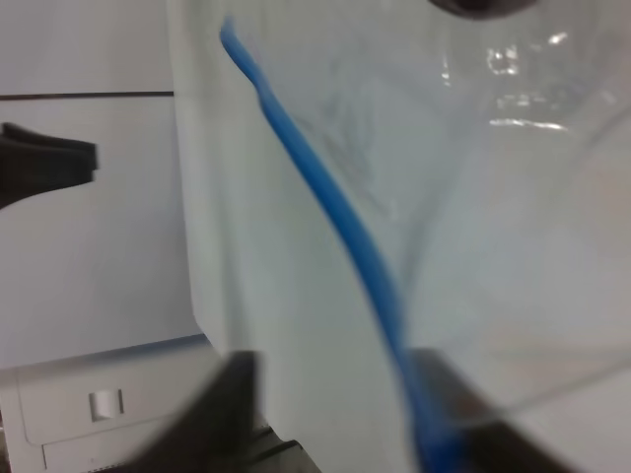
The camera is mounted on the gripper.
Which is farther from the spot the photo was taken from, the surface at x=297, y=325 or the surface at x=99, y=94? The surface at x=99, y=94
Is the surface at x=595, y=264 farther from the camera than the surface at x=352, y=157, or is it the other way around? The surface at x=352, y=157
what is distance between the surface at x=99, y=94 and the surface at x=595, y=264 68.7 centimetres
What distance separates the surface at x=230, y=280 from the camera? 64.7 centimetres
Distance of the surface at x=293, y=125 from the lens? 43.3 centimetres
What's the depth of the surface at x=553, y=148 in this frame? 22.1 centimetres
how far the surface at x=297, y=325 from the surface at x=293, y=125 16.1 centimetres
Q: distance between the surface at x=230, y=280 and the surface at x=352, y=157? 32.3 centimetres
